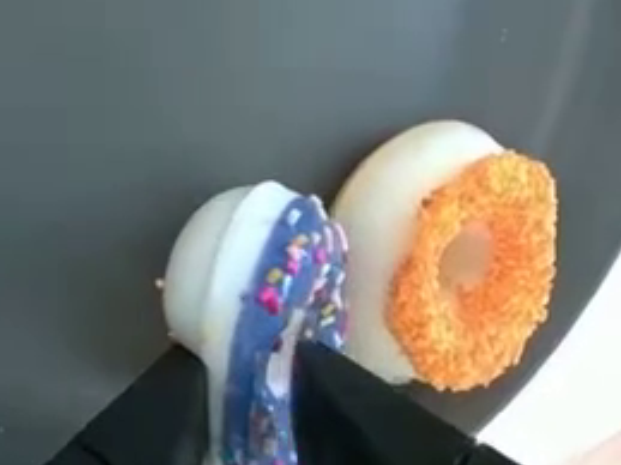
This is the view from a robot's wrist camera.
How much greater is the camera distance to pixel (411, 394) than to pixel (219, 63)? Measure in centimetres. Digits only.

3.0

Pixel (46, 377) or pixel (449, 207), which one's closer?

pixel (46, 377)

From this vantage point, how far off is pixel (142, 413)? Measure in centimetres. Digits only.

7.6

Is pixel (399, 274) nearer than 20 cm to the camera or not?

Yes.

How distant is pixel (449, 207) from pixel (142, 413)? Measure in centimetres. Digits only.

9.4

